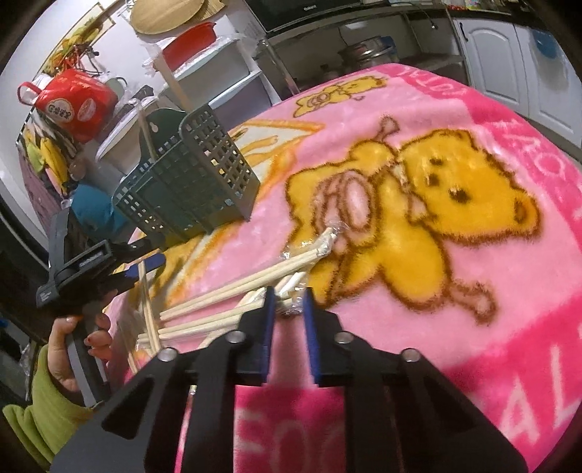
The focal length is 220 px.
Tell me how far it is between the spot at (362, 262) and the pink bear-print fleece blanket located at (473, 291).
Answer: Close to 2.8 in.
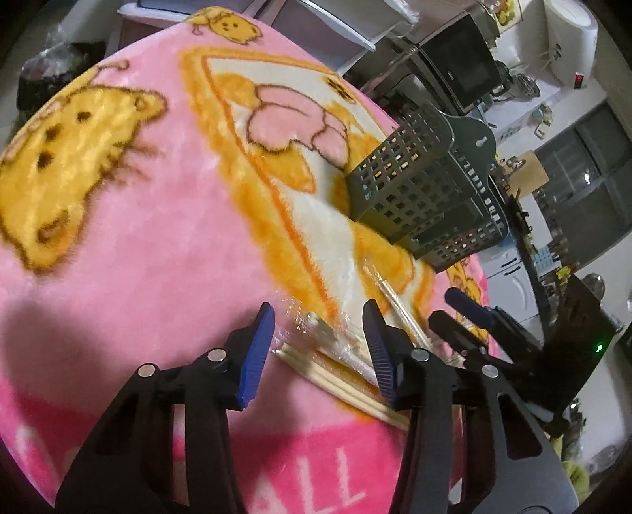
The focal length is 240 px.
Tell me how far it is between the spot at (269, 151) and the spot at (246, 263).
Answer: Close to 4.2 in.
